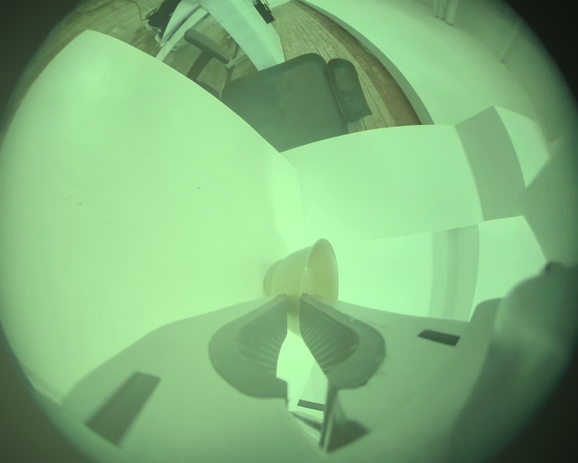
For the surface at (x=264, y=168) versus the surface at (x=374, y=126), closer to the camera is the surface at (x=264, y=168).
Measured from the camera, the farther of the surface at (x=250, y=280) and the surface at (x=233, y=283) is the surface at (x=250, y=280).
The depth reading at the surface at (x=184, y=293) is 10.9 cm.
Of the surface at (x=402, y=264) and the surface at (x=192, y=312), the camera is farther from the surface at (x=402, y=264).
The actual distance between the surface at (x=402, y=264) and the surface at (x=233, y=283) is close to 50.8 cm.
